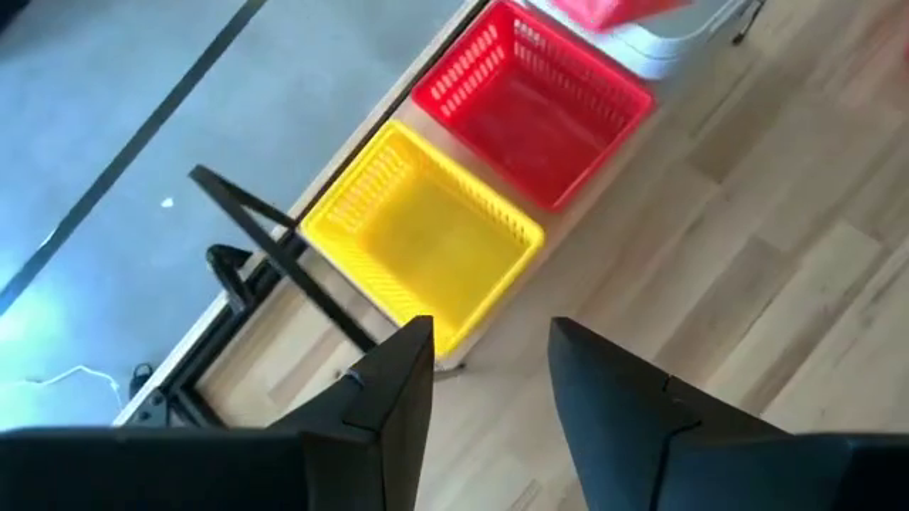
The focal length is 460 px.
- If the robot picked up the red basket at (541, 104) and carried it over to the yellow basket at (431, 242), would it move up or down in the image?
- Down.
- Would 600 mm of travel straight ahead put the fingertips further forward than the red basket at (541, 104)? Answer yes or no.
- Yes.
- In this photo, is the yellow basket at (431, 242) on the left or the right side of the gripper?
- Left.
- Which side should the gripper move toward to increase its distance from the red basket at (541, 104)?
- Left.
